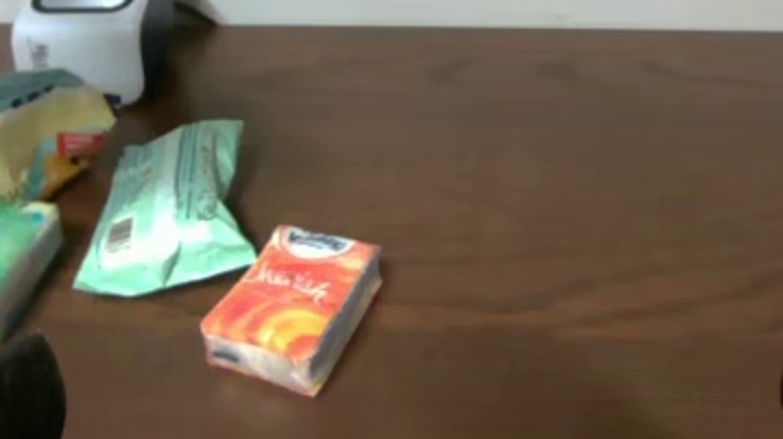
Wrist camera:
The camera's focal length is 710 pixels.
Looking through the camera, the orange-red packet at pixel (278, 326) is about 11.2 inches away.
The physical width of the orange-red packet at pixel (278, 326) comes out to 2.1 inches.
